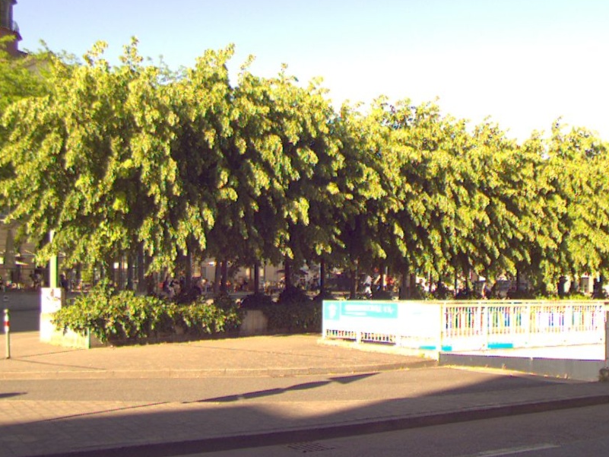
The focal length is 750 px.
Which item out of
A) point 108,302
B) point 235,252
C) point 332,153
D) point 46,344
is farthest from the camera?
point 332,153

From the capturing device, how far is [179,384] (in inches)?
435

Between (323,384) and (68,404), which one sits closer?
(68,404)

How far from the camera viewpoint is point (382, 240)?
25257 mm

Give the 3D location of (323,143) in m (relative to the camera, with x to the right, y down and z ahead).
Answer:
(0.55, -2.40, 22.42)

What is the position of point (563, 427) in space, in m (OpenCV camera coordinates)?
(2.80, 2.07, 8.08)

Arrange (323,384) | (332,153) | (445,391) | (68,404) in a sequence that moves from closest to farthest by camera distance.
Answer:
1. (68,404)
2. (445,391)
3. (323,384)
4. (332,153)

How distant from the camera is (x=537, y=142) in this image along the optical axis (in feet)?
94.9

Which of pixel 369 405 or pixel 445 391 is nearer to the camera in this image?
pixel 369 405

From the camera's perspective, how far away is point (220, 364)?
1343 centimetres

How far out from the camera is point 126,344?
51.8 ft

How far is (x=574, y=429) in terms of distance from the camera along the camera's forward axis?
810 centimetres

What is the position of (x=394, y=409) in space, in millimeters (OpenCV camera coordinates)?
(1052, 2057, 8754)

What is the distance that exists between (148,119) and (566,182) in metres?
17.9

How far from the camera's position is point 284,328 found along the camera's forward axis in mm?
21275

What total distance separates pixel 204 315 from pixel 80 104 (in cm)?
595

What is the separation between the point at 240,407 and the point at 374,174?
15.5m

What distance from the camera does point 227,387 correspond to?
35.1ft

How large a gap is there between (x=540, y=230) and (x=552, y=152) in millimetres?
3509

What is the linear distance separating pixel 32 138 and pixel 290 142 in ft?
24.9

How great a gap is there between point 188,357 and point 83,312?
3.93m

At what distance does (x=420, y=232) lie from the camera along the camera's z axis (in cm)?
2578

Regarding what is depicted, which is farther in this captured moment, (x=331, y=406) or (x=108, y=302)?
(x=108, y=302)
